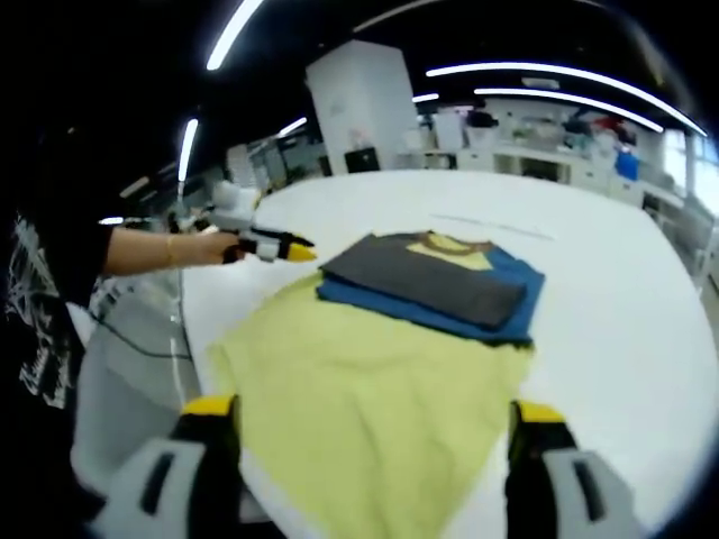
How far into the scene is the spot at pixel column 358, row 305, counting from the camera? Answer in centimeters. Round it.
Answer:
approximately 32 cm
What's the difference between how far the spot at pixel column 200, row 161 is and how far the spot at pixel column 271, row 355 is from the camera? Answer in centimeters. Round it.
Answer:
approximately 328 cm
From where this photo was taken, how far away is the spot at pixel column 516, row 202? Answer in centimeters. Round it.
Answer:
approximately 51 cm
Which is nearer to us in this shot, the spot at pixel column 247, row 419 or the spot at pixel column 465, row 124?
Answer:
the spot at pixel column 247, row 419
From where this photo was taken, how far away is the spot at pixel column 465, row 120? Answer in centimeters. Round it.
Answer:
approximately 196 cm
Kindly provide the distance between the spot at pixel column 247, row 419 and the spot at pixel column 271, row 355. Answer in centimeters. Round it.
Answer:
approximately 9 cm
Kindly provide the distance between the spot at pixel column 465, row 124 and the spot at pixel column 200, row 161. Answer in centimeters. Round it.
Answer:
approximately 504 cm
